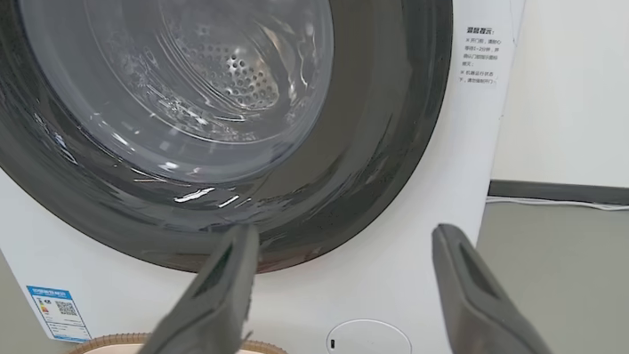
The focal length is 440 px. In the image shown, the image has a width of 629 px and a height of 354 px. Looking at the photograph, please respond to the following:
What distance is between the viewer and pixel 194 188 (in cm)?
48.9

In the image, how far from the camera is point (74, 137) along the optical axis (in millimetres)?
483

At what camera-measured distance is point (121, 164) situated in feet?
1.625

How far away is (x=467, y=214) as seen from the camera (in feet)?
1.480

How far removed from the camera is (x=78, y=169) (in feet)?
1.613

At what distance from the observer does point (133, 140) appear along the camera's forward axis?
0.493 metres

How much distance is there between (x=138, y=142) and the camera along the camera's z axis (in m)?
0.493
